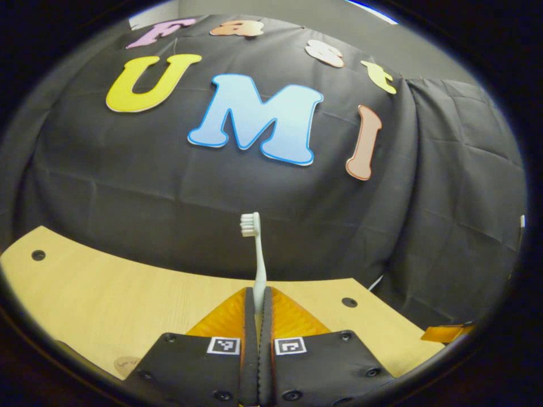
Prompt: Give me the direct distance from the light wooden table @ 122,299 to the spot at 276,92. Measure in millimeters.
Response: 807

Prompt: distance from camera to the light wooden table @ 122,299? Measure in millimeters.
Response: 223

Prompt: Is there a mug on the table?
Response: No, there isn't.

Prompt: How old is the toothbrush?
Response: I can't tell its age from the photo.

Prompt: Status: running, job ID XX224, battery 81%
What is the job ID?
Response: XX224

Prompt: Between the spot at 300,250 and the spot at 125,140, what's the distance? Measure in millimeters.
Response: 758

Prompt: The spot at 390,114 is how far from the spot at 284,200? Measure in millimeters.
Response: 795

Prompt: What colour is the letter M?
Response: Blue

